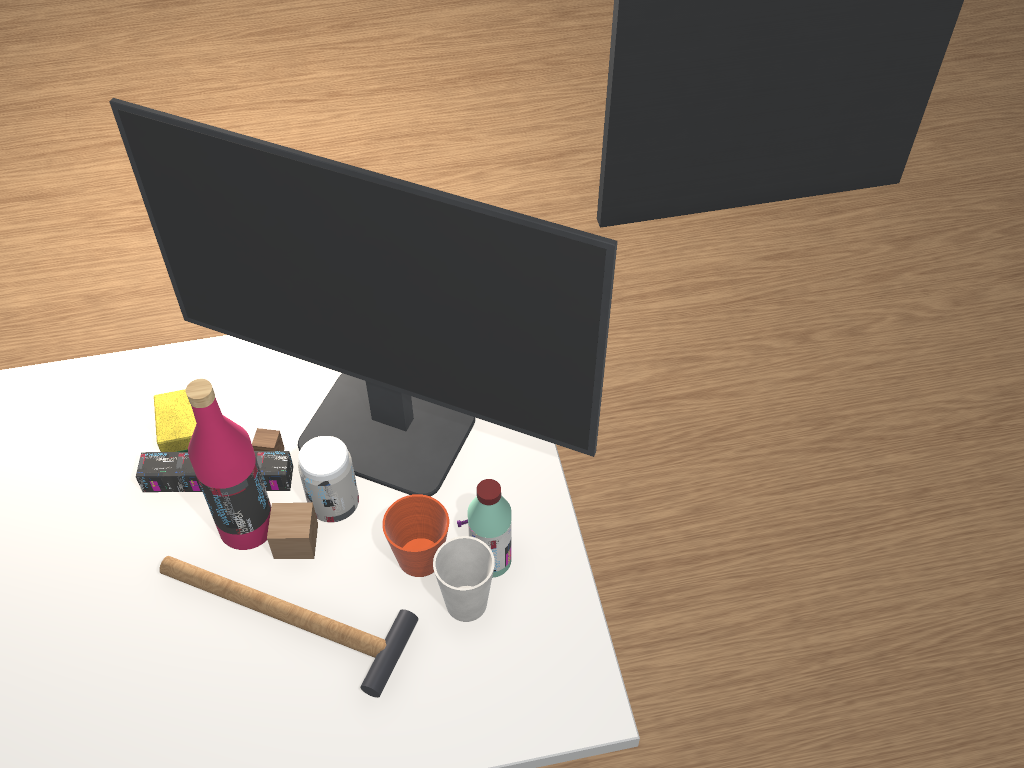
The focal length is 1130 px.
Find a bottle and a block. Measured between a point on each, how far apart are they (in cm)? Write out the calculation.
Bottle: pixel (492, 523), depth ≈ 138.5 cm
Block: pixel (292, 530), depth ≈ 146.6 cm
Difference in the image plane ≈ 26.2 cm
Depth difference = 146.6 - 138.5 = 8.1 cm
Distance = sqrt(difference in the image plane^2 + depth difference^2) = sqrt(26.2^2 + 8.1^2) = 27.4 cm
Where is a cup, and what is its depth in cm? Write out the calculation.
Location: (416, 532)
Opposite edges: (400, 566), (427, 496)
Size in pixels = sqrt((427 - 400)^2 + (566 - 496)^2) = 75 px
Actual size ≈ 9.6 cm
Distance = focal length * actual size / size in pixels = 1130 * 9.6 / 75 = 144.6 cm
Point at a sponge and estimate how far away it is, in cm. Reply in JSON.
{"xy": [173, 421], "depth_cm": 159.9}
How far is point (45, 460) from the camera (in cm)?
159.9
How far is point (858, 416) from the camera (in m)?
2.424
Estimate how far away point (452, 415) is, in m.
1.636
